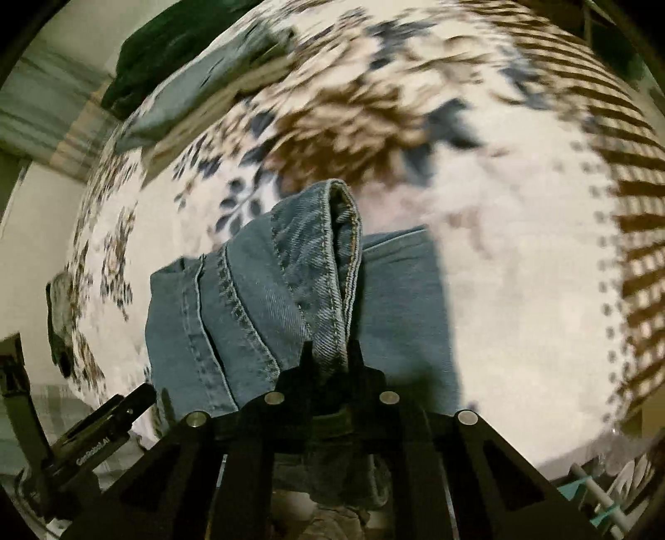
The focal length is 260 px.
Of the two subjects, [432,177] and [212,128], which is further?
[212,128]

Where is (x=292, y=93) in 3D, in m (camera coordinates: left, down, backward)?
(0.055, -0.261, -0.277)

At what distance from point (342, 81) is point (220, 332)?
12.43 inches

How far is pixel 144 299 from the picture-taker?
0.335m

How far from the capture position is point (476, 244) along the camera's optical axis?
17.2 centimetres

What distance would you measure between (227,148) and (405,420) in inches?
14.82

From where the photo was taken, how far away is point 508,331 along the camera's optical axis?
0.156 metres

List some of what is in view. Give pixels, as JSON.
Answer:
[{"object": "pants", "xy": [291, 291]}]

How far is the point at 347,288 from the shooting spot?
0.130 m

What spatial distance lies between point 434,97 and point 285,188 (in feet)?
0.613

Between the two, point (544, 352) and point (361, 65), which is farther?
point (361, 65)

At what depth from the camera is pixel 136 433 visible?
0.312 m

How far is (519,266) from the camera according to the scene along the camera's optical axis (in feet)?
0.515

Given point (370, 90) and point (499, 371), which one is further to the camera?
point (370, 90)

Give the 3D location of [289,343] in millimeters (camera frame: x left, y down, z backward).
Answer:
(26, 37, -153)

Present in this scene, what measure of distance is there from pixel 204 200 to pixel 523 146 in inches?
14.81

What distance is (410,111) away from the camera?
0.204 m

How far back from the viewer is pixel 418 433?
0.061 metres
